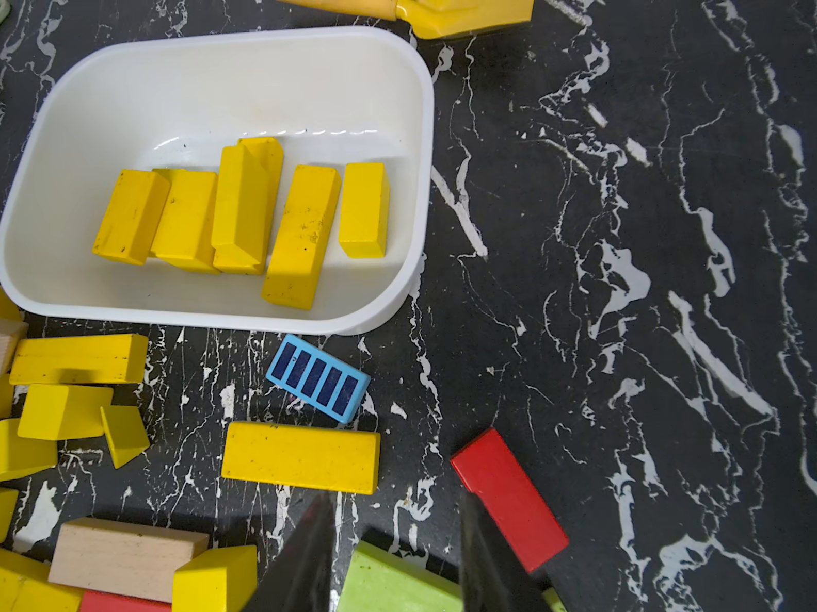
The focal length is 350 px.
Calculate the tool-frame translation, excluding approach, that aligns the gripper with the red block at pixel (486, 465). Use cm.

right 4.6 cm and down 6.0 cm

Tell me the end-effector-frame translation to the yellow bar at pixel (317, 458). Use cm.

left 4.6 cm, down 6.8 cm and forward 7.8 cm

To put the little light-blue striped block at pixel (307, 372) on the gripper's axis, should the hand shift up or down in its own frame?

down

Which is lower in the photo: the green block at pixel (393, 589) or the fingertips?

the green block at pixel (393, 589)

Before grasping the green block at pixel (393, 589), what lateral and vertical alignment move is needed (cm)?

left 0.3 cm and down 10.8 cm

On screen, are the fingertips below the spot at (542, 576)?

no

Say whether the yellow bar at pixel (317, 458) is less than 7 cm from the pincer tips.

no

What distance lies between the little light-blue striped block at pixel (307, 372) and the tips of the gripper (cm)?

about 12.7 cm

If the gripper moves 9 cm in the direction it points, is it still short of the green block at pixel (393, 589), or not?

no

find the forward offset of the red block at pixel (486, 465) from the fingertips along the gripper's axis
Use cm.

about 6.8 cm

